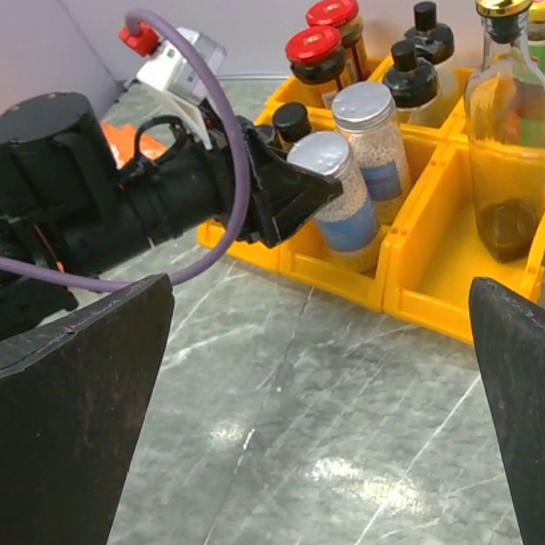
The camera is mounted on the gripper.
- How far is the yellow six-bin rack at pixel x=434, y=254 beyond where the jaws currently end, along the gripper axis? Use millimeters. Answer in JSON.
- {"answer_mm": 235}
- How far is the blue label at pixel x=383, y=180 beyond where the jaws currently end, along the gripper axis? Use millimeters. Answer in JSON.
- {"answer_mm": 288}
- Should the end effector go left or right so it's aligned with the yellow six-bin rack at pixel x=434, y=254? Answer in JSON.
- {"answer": "right"}
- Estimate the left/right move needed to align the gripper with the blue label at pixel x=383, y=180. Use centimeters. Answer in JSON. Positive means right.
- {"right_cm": 5.0}
